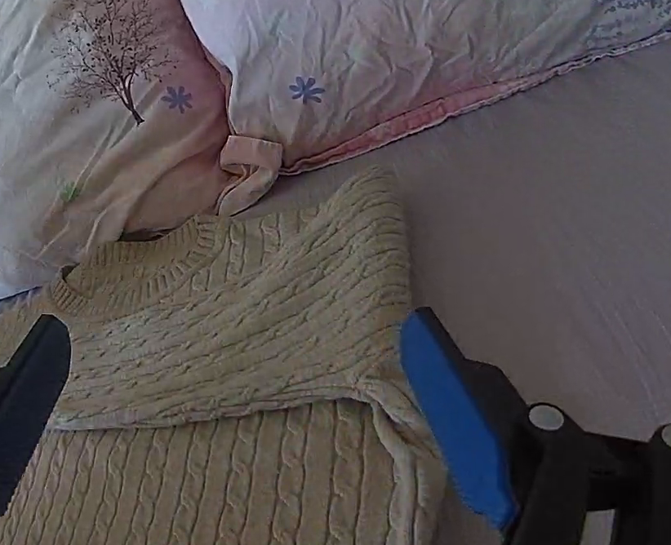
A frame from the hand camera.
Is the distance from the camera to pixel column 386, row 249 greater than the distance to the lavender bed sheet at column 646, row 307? yes
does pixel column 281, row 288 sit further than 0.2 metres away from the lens yes
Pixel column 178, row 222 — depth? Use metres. The depth of pixel column 178, row 222 is 0.412 metres.
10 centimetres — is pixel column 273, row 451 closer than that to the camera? no
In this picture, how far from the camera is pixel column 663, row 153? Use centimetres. Along the camera's viewing axis, pixel column 663, row 153 is 23.7 centimetres out.
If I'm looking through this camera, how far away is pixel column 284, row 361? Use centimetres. In this image, the depth of pixel column 284, row 361 is roughly 26.2 centimetres.
